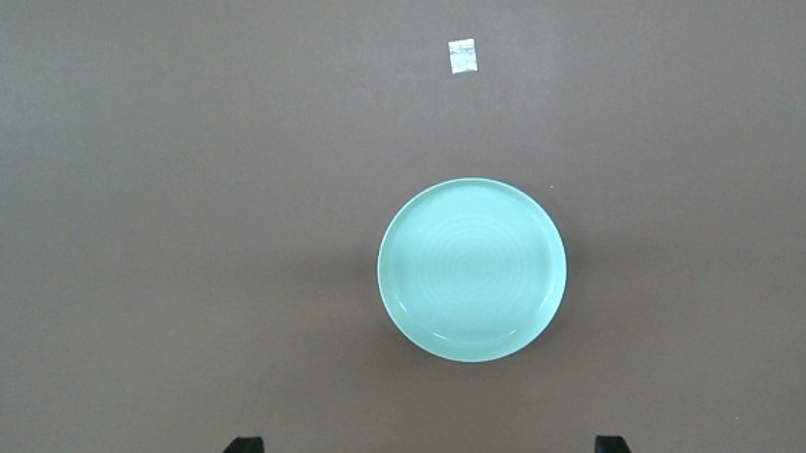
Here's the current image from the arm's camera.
width (the green plate):
18 centimetres.
the small white tag located at x=463, y=55 to the green plate located at x=472, y=261 dist:
20 centimetres.
